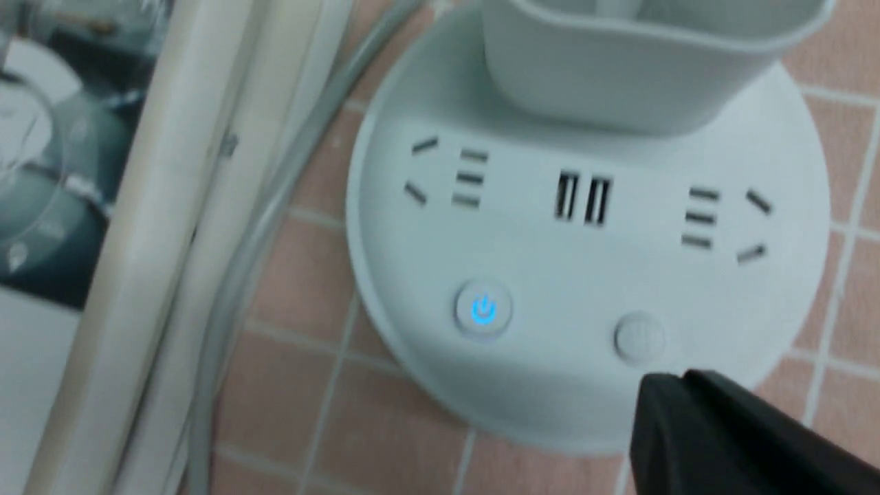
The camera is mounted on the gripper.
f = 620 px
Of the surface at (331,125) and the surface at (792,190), the surface at (331,125) is lower.
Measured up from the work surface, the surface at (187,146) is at 1 in.
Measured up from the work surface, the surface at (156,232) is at 1 in.
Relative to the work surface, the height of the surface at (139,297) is 1 in.
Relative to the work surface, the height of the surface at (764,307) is 1 in.
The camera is 8 in above the work surface.
